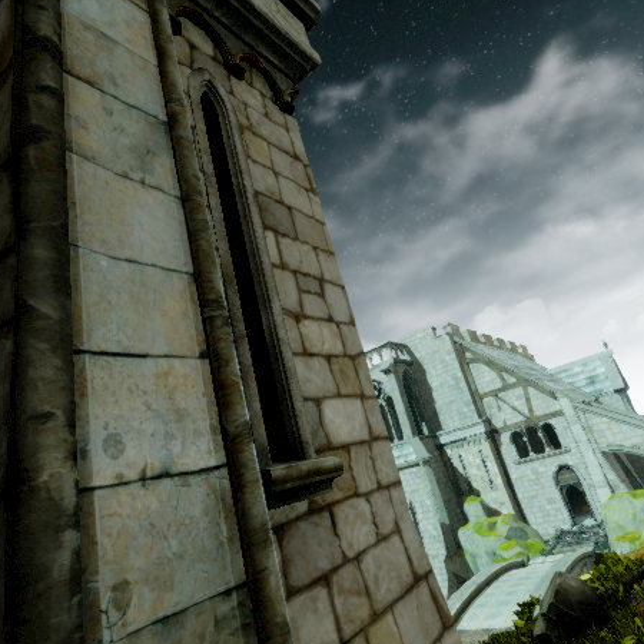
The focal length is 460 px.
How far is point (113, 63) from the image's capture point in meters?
1.63

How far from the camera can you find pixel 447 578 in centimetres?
2640

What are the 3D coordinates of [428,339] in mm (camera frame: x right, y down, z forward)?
(7690, 1250, 32684)

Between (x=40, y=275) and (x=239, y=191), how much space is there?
1.81 meters

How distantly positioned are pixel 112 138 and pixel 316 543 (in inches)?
71.6

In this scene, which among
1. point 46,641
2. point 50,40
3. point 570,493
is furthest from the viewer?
point 570,493

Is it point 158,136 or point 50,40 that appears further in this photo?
point 158,136

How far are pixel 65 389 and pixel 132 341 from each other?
24 centimetres

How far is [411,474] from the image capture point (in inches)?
1122

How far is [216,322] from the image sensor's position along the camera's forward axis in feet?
4.82

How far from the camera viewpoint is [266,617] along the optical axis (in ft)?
3.94

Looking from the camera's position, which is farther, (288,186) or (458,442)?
(458,442)

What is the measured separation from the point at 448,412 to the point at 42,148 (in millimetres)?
32077

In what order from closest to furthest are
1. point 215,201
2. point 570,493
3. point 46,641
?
point 46,641, point 215,201, point 570,493

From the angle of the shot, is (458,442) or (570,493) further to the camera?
(570,493)

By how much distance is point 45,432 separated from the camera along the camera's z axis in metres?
0.97

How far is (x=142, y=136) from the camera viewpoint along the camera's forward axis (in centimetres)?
159

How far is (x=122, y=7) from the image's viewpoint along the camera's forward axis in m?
1.80

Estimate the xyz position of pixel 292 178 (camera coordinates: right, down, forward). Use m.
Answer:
(-0.21, -1.05, 3.30)

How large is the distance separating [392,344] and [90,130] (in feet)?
103

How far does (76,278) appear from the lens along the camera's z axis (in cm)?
119

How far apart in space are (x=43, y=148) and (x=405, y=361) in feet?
105

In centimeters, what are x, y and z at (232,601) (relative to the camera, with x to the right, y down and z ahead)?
(-22, 70, 118)
